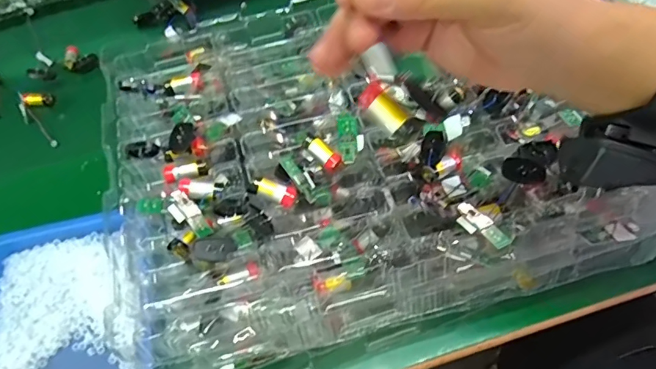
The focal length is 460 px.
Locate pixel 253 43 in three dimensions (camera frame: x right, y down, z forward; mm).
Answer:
(-79, -151, 495)

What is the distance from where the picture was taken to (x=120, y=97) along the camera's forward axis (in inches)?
17.53

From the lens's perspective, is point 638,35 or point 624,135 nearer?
point 638,35

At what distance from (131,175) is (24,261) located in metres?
0.179

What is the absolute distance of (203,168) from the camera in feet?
1.310

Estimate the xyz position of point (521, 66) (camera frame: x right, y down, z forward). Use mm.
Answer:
(94, -57, 226)

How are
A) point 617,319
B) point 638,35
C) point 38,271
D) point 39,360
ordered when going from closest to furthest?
point 638,35 < point 39,360 < point 38,271 < point 617,319

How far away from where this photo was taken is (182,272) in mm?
373

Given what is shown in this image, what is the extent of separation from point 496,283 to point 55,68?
0.625 metres

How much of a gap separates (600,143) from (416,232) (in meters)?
0.152

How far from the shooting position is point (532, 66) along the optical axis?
0.225 metres

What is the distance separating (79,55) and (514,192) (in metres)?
0.595

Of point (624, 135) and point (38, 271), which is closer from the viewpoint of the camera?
point (624, 135)

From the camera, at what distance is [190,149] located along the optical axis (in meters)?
0.410

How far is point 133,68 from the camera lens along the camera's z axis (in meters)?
0.482

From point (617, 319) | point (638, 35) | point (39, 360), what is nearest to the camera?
point (638, 35)

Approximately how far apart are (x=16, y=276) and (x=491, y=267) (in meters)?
0.455

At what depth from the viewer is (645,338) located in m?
0.517

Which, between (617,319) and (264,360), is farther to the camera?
(617,319)

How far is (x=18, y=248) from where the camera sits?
1.577ft

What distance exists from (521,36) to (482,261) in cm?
20.0

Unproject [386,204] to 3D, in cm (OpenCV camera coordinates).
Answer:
(4.9, 1.7, 38.1)

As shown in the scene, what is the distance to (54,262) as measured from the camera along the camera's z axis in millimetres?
473
